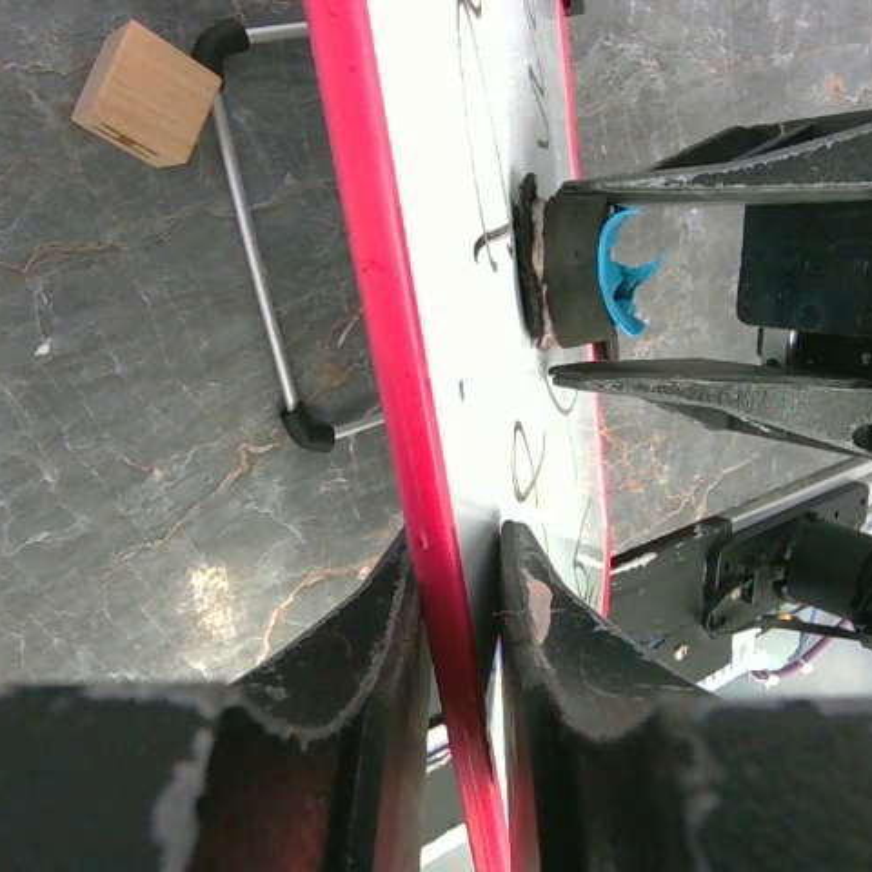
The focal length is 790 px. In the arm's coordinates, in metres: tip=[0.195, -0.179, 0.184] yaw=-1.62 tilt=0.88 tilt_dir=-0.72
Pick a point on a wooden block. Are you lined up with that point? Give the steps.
Wooden block: pixel (148, 91)
Going straight down, the gripper lands at: (177, 403)
Offset right in the picture ≈ -0.009 m
Offset up in the picture ≈ 0.101 m
Picture right, in the arm's axes = (cos(yaw), sin(yaw)) = (cos(-1.62), sin(-1.62)) = (-0.049, -0.999)
Picture up, in the arm's axes = (-sin(yaw), cos(yaw)) = (0.999, -0.049)
Move = offset right · picture right + offset up · picture up = -0.009 · (-0.049, -0.999) + 0.101 · (0.999, -0.049) = (0.101, 0.004) m
Target = tip + move = (0.195, -0.179) + (0.101, 0.004) = (0.296, -0.175) m
Distance to move = √(0.101² + 0.004²) = 0.101 m
Lined up (within 0.02 m)? 0.101 ≥ 0.02, so no
